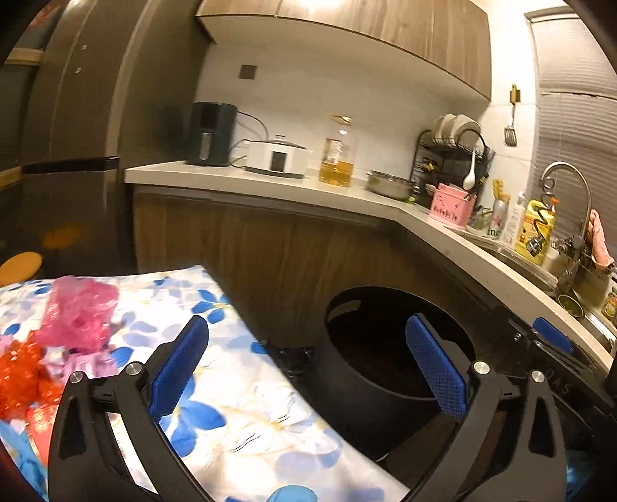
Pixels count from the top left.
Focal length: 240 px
I'd like the distance from the camera to the blue-flowered cloth at (x=238, y=417).
19.7 cm.
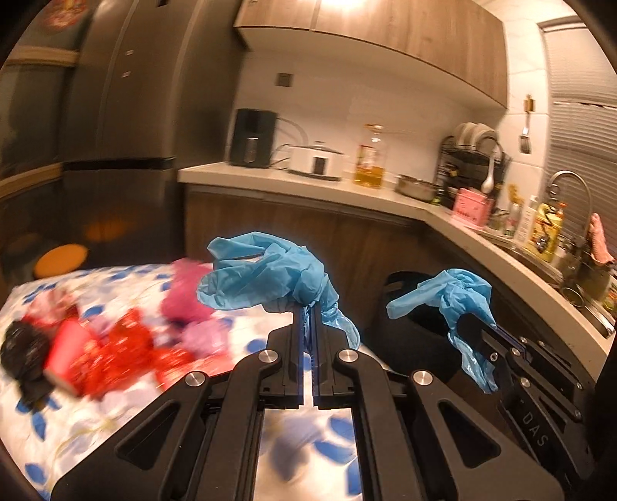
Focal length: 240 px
I'd like the distance from the camera to the point at (x=193, y=330).
26.0 cm.
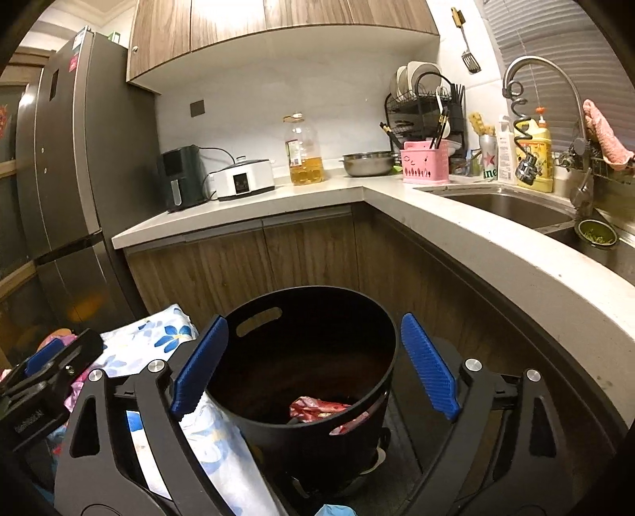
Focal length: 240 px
I'd like the distance from the camera to the black round bin at (x=318, y=428).
15.4 cm.
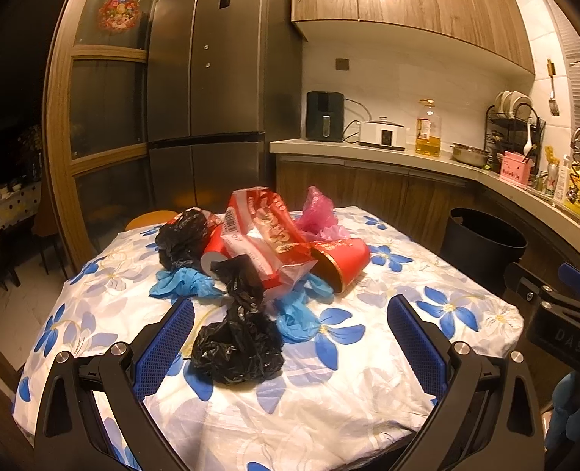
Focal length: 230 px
I'd like the distance from the camera to the point at (x=444, y=181).
86.7 cm.
